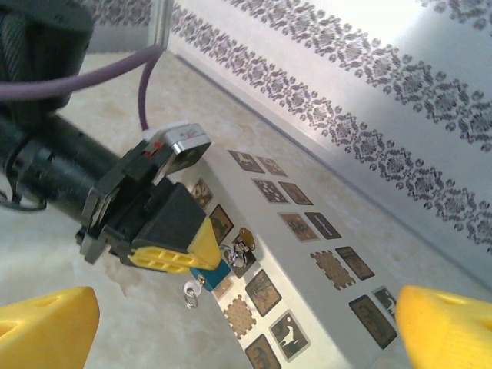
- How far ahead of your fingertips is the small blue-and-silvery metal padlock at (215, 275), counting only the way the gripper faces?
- ~4.6 inches
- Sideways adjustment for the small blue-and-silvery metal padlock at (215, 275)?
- left by 0.9 inches
